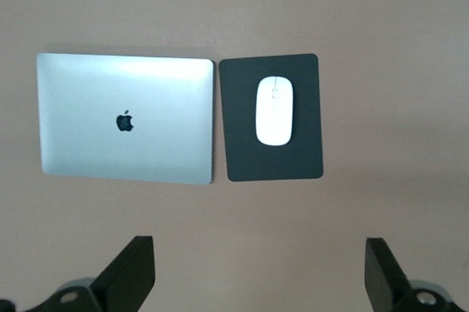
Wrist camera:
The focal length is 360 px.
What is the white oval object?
A computer mouse
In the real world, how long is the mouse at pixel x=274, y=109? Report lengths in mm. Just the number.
112
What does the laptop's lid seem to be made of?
It seems to be made of metal.
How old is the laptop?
Can't tell from the photo
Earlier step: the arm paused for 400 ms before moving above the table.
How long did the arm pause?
400 ms
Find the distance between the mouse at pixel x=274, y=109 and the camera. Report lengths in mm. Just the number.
576
